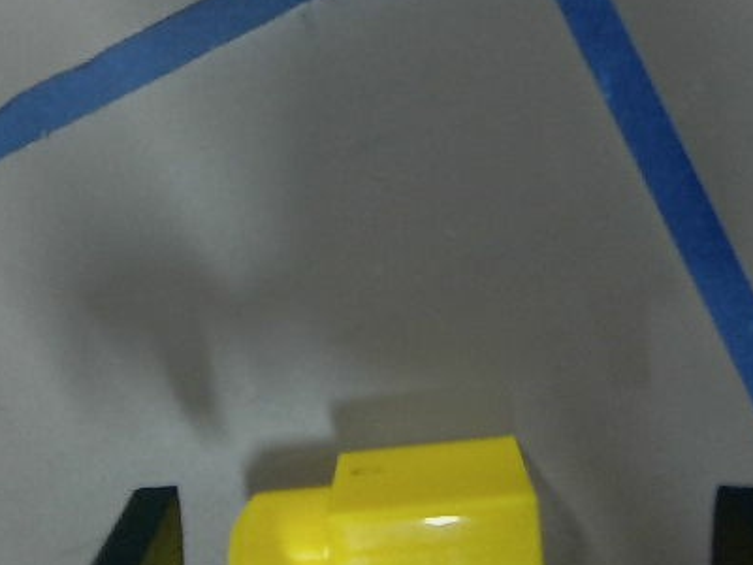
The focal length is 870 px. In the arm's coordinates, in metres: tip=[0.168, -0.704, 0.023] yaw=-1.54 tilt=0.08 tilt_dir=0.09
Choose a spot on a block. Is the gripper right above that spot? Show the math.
Block: pixel (392, 543)
Where the gripper would land: (453, 501)
Error right in the picture ≈ -0.012 m
Error up in the picture ≈ -0.006 m
Picture right, in the arm's axes = (cos(yaw), sin(yaw)) = (cos(-1.54), sin(-1.54)) = (0.031, -1.000)
Picture up, in the arm's axes = (-sin(yaw), cos(yaw)) = (1.000, 0.031)
Move = error right * picture right + error up * picture up = -0.012 * (0.031, -1.000) + (-0.006) * (1.000, 0.031) = (-0.006, 0.012) m
New position = tip + move = (0.168, -0.704) + (-0.006, 0.012) = (0.162, -0.692) m
Length of the move = sqrt((-0.006)^2 + 0.012^2) = 0.013 m
Lined up (within 0.02 m)? 0.013 < 0.02, so yes
